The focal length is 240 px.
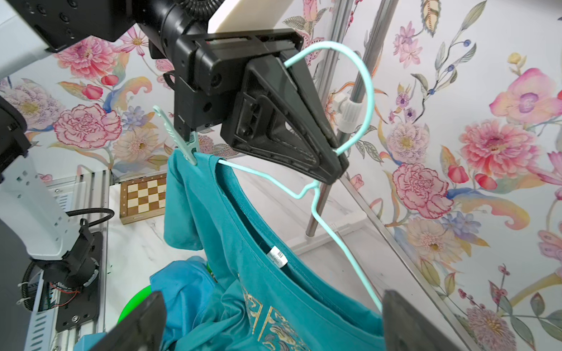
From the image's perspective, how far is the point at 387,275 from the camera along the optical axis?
0.635 m

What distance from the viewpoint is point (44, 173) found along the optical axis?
0.670m

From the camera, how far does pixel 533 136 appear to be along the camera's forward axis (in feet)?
1.375

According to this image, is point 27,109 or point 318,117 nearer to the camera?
point 318,117

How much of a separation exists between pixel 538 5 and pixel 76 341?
967 mm

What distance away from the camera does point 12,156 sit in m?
0.299

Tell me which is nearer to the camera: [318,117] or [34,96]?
[318,117]

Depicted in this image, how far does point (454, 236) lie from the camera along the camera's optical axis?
22.89 inches

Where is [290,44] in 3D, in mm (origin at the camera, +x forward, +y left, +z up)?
(173, -7, 89)

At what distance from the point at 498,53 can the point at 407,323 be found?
1.811 ft

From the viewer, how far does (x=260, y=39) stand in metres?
0.156

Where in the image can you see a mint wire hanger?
[370,100]

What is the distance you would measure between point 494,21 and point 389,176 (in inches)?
15.06

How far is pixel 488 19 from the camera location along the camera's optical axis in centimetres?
43.4

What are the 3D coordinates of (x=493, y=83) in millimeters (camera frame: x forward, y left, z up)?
(450, -389, 158)

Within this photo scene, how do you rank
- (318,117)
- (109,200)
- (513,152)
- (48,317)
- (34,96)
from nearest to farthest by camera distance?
(318,117) < (513,152) < (48,317) < (34,96) < (109,200)

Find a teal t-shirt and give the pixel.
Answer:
(272,335)

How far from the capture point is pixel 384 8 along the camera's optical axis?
0.295m

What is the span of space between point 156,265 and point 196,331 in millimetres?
234

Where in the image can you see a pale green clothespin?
(178, 142)
